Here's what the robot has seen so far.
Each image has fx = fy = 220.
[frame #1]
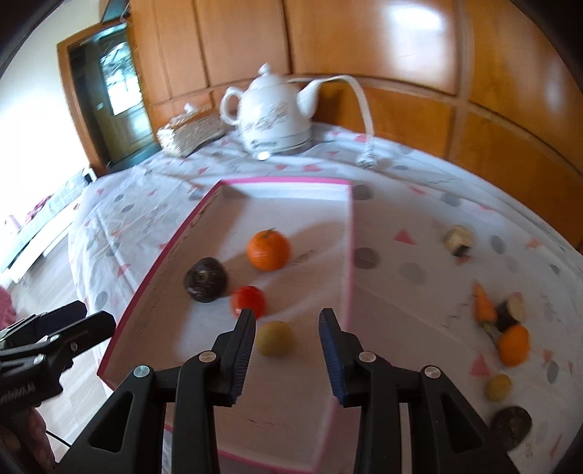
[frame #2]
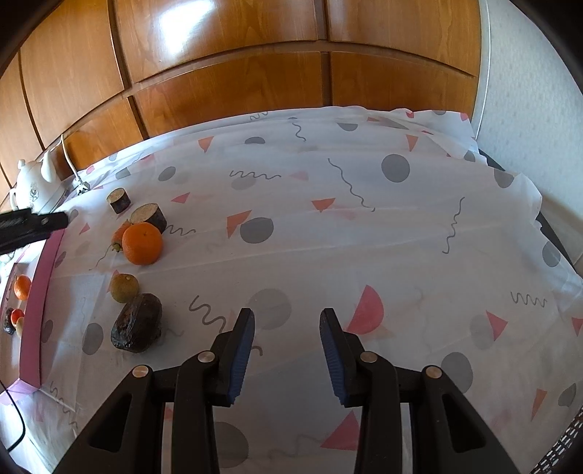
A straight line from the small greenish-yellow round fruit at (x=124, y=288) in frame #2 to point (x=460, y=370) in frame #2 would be 26cm long.
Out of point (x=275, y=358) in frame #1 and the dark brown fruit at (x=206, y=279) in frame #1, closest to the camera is point (x=275, y=358) in frame #1.
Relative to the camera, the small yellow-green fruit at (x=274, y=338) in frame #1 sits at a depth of 15cm.
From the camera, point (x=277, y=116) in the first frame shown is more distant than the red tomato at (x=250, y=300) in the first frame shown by 19cm.
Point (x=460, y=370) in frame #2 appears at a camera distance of 10cm.
